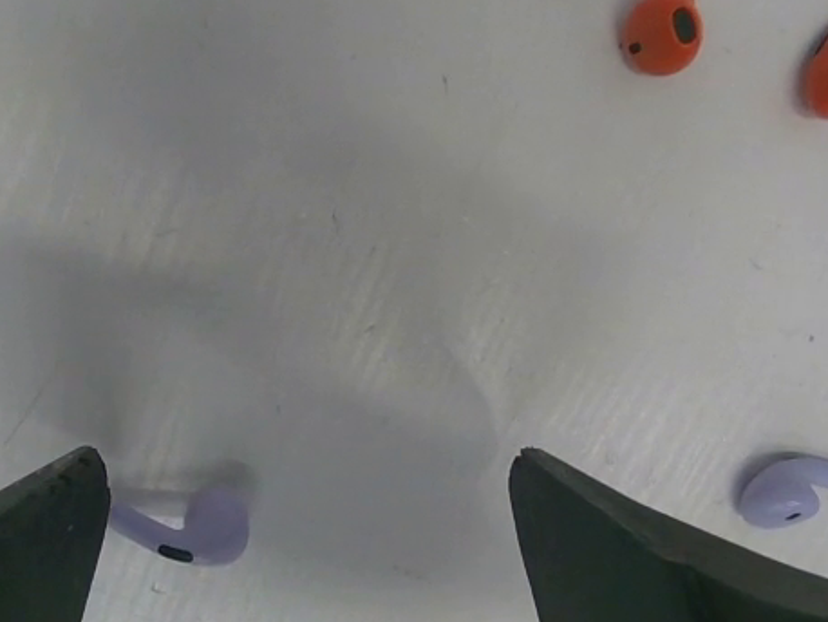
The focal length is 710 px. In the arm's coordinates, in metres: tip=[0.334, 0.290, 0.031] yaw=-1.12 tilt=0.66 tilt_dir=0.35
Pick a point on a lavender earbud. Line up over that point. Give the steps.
Lavender earbud: at (778, 498)
Going straight down, the gripper lands at: (307, 449)
Gap right in the image ≈ 0.112 m
Gap up in the image ≈ -0.013 m
Image right, in the arm's axes = (cos(yaw), sin(yaw)) = (cos(-1.12), sin(-1.12)) = (0.436, -0.900)
Image up, in the arm's axes = (-sin(yaw), cos(yaw)) = (0.900, 0.436)
Move = gap right × image right + gap up × image up = 0.112 × (0.436, -0.900) + (-0.013) × (0.900, 0.436) = (0.037, -0.106) m
Target = tip + move = (0.334, 0.290) + (0.037, -0.106) = (0.371, 0.184) m
Distance to move = √(0.037² + (-0.106)²) = 0.112 m
Lined up before the move (within 0.02 m)? 0.112 ≥ 0.02, so no
